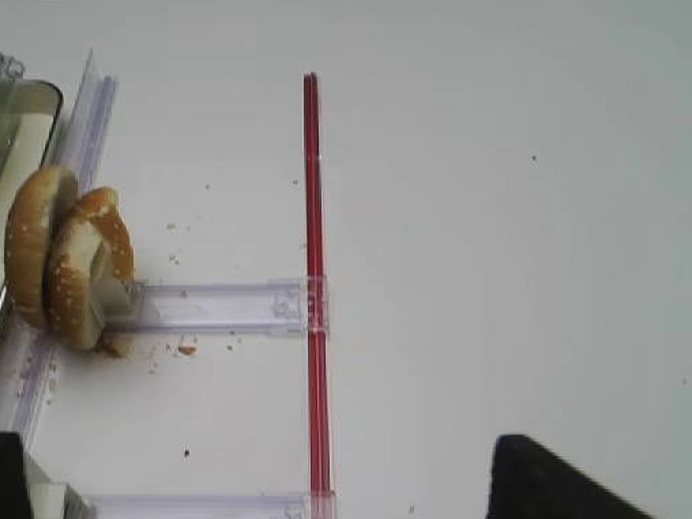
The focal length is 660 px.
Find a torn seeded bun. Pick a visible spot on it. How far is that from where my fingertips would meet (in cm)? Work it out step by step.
Where the fingertips would meet: at (258, 485), depth ~ 11.9 cm
Torn seeded bun: at (42, 205), depth ~ 34.5 cm
Ahead = object depth - fingertip depth = 34.5 - 11.9 = 22.6 cm
Right of the fingertips ~ -11.2 cm
Down from the fingertips ~ -8.3 cm
Straight-line distance = sqrt(ahead**2 + right**2 + down**2) = sqrt(22.6**2 + (-11.2)**2 + (-8.3)**2) = 26.6 cm
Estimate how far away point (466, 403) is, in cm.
36.5
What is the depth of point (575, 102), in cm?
50.2
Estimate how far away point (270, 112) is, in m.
0.516
